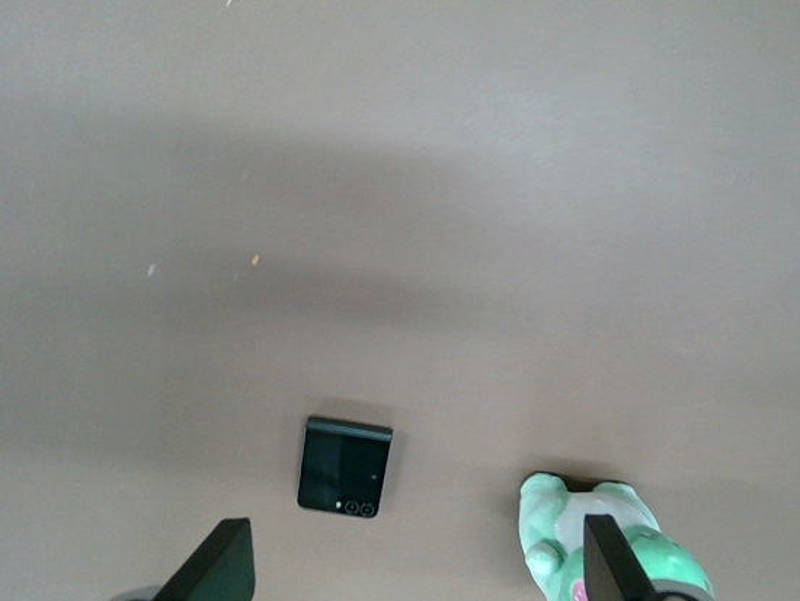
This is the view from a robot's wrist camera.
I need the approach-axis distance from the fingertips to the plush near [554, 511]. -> Roughly 0.270 m ahead of the tips.
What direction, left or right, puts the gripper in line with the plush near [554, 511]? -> Should be right.
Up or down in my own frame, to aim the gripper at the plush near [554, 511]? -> Move down.
